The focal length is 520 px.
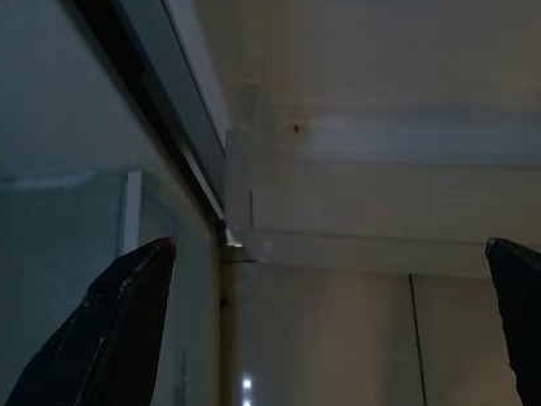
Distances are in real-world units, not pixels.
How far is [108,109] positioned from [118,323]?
301 mm

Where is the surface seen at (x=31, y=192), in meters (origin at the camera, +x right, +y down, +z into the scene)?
(-0.196, -0.009, 0.432)

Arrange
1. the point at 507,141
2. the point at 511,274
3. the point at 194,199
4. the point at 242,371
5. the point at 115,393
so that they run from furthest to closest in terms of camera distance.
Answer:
the point at 242,371 > the point at 194,199 > the point at 507,141 > the point at 511,274 > the point at 115,393

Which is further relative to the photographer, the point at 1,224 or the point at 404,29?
the point at 1,224

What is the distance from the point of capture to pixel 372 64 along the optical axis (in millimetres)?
329

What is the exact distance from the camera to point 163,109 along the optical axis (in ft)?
1.182

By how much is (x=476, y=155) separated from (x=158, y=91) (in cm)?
23.8

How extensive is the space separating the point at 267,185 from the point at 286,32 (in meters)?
0.105

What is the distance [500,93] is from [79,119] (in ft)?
0.956

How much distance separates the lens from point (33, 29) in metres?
0.281

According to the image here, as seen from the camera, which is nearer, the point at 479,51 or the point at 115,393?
the point at 115,393

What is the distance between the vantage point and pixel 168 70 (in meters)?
0.297

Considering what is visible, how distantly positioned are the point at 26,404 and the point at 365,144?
342 millimetres

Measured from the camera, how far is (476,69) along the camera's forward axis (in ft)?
1.067

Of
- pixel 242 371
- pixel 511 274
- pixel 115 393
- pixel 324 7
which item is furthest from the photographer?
pixel 242 371

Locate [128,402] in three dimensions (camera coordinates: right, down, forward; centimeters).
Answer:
(-2.2, 3.1, 8.2)

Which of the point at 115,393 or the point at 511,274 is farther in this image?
the point at 511,274

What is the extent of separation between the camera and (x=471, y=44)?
1.004ft

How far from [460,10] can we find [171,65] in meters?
0.164

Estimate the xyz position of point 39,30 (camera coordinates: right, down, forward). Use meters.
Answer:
(-0.125, -0.094, 0.283)

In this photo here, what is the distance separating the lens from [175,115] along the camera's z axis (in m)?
0.357

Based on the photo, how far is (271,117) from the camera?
36.4 cm

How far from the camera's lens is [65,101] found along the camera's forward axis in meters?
0.344
